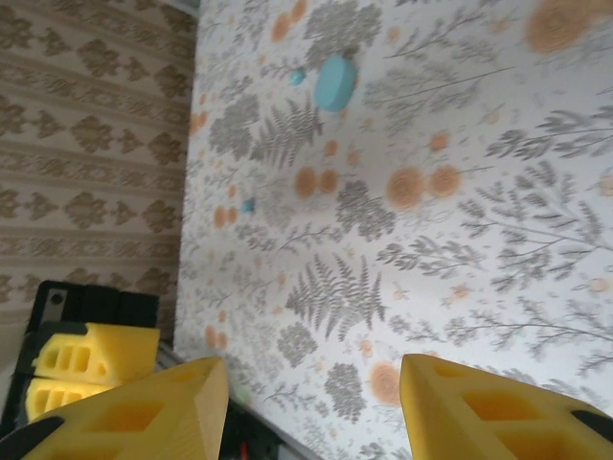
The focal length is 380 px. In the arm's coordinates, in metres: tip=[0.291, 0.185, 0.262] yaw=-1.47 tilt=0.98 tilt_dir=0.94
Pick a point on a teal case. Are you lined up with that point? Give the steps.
Teal case: at (335, 80)
Spot straight below the gripper: (576, 312)
Error right in the image ≈ -0.190 m
Error up in the image ≈ 0.243 m
Image right, in the arm's axes = (cos(yaw), sin(yaw)) = (cos(-1.47), sin(-1.47)) = (0.101, -0.995)
Image up, in the arm's axes = (-sin(yaw), cos(yaw)) = (0.995, 0.101)
Move = error right · image right + error up · image up = -0.190 · (0.101, -0.995) + 0.243 · (0.995, 0.101) = (0.223, 0.214) m
Goal = tip + move = (0.291, 0.185) + (0.223, 0.214) = (0.514, 0.399) m
Length of the move = √(0.223² + 0.214²) = 0.309 m
Lined up (within 0.02 m)? 0.309 ≥ 0.02, so no
